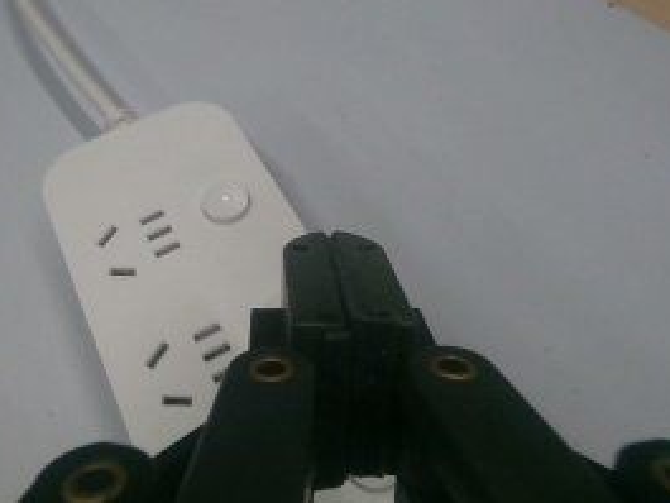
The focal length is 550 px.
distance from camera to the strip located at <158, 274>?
15.3 cm

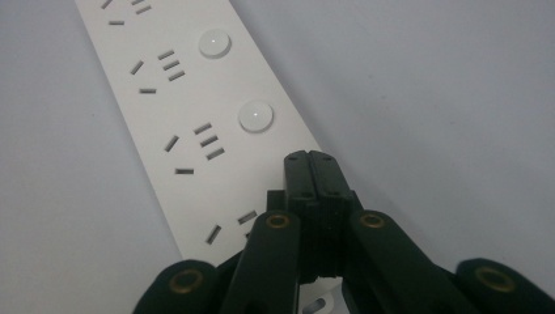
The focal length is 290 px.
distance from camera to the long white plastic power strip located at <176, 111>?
12.2 cm

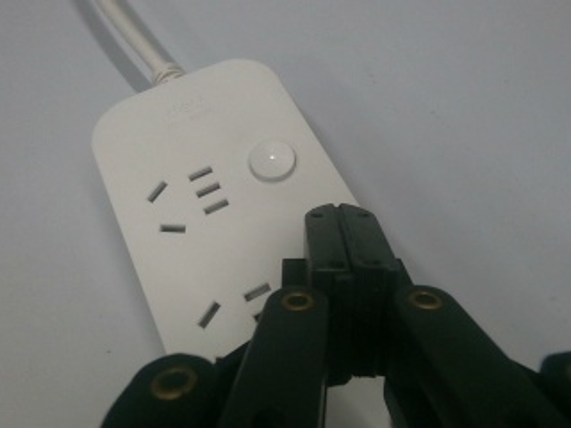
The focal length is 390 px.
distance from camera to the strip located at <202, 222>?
11.6 cm

